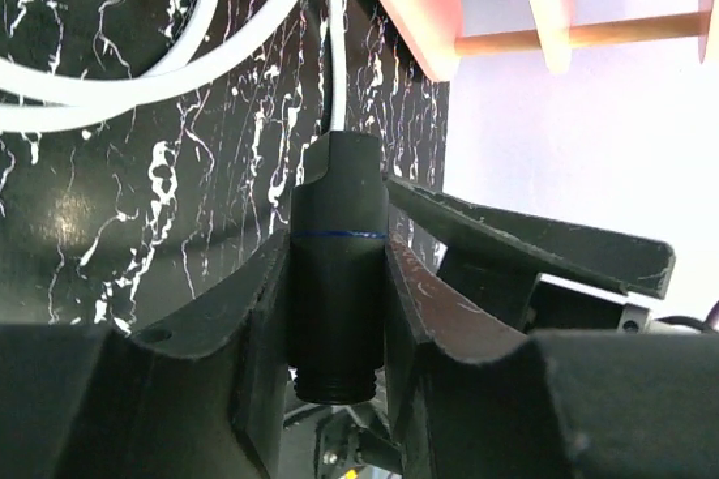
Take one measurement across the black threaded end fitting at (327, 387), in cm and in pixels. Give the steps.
Physical span ≈ 1.8 cm
Endpoints: (295, 387), (375, 388)
Span in the image = sqrt((375 - 295)^2 + (388 - 387)^2) = 80 px
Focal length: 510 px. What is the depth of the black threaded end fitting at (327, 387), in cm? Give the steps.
Distance from the camera = focal length * physical span / span in the image = 510 * 1.8 / 80 = 11.5 cm
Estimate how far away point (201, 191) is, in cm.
38.9
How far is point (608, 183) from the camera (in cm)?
77.3
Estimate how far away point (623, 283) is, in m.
0.20
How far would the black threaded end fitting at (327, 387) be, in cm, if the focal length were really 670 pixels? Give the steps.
Distance from the camera = focal length * physical span / span in the image = 670 * 1.8 / 80 = 15.1 cm
